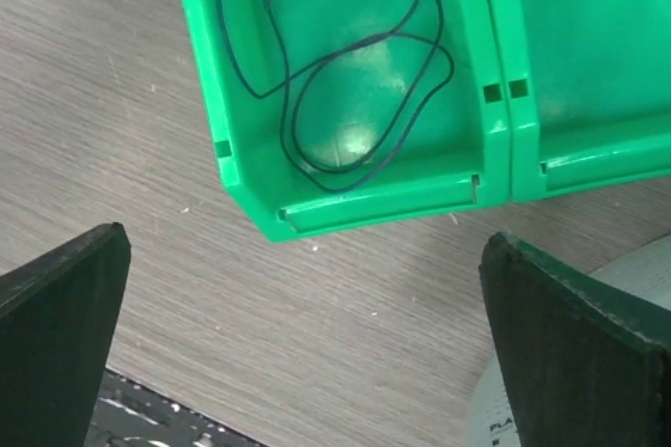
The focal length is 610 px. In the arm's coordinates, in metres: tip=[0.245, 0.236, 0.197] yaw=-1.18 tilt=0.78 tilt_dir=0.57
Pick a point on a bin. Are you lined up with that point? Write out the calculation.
Bin: at (376, 204)
Spot straight below the gripper: (362, 169)
Gap right in the picture ≈ 0.009 m
Gap up in the picture ≈ -0.016 m
Picture right, in the arm's axes = (cos(yaw), sin(yaw)) = (cos(-1.18), sin(-1.18)) = (0.381, -0.925)
Picture up, in the arm's axes = (-sin(yaw), cos(yaw)) = (0.925, 0.381)
Move = gap right · picture right + gap up · picture up = 0.009 · (0.381, -0.925) + (-0.016) · (0.925, 0.381) = (-0.011, -0.014) m
Target = tip + move = (0.245, 0.236) + (-0.011, -0.014) = (0.234, 0.222) m
Length of the move = √((-0.011)² + (-0.014)²) = 0.018 m
Lined up (within 0.02 m)? 0.018 < 0.02, so yes
